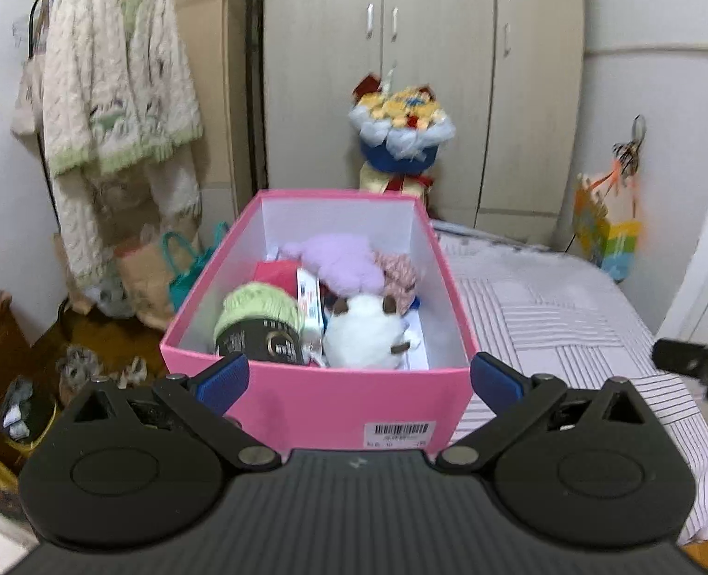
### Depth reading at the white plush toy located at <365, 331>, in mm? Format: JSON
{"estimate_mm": 290}

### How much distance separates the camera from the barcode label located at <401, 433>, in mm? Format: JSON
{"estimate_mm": 230}

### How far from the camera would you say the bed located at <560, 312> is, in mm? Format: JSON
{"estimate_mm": 410}

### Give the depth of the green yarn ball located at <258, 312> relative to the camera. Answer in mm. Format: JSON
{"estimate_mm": 272}

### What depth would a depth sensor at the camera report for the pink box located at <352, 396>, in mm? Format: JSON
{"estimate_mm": 203}

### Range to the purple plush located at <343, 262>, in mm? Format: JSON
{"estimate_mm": 327}

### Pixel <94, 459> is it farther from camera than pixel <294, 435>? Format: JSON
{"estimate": false}

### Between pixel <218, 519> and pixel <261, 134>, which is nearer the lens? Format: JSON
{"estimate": "pixel <218, 519>"}

